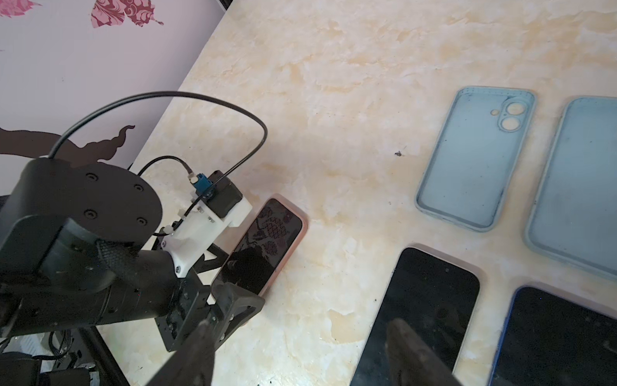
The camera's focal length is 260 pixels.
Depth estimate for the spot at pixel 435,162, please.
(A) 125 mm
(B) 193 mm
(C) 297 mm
C

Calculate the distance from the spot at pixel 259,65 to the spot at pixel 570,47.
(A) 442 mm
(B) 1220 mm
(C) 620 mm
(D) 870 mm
A

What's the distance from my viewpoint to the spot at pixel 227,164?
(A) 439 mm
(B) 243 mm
A

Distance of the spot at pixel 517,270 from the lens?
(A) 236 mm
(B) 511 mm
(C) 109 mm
A

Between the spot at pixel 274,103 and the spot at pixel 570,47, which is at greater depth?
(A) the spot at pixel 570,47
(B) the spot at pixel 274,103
B

